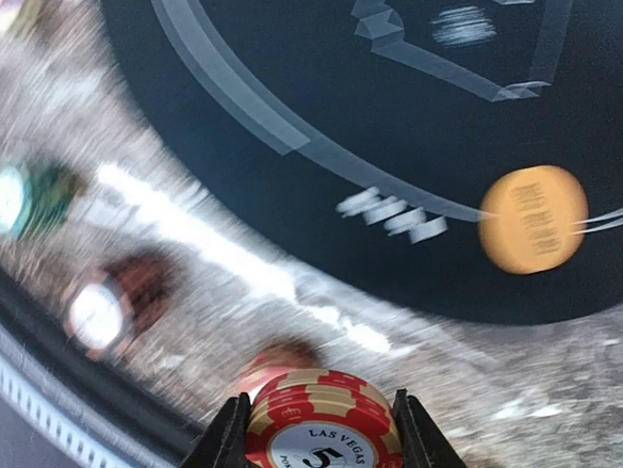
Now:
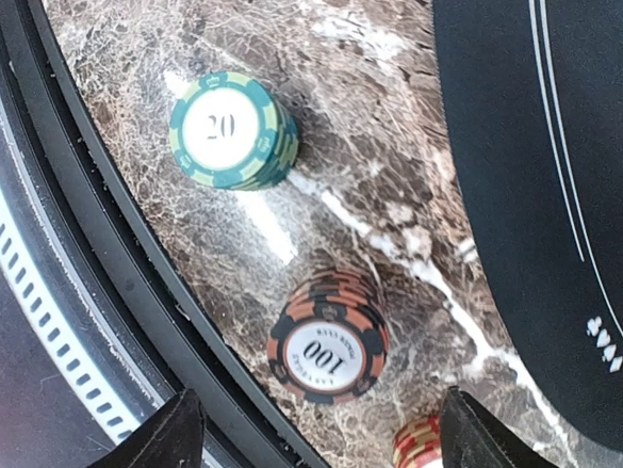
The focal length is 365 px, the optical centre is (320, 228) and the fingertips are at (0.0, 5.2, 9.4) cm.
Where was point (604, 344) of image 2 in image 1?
[386, 217]
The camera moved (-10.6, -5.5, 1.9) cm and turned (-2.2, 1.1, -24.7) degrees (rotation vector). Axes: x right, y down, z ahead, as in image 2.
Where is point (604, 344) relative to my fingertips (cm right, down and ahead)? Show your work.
Same point in image 1: (386, 217)
Lens distortion: too large to triangulate
Depth by eye: about 13.5 cm
Right of the camera: about 13.9 cm
Down from the camera: about 5.7 cm
From the fingertips = (right, down, depth) - fingertips = (13.9, 5.7, 13.5) - (0.0, 5.2, 9.4) = (13.9, 0.5, 4.1) cm
Between the fingers? no
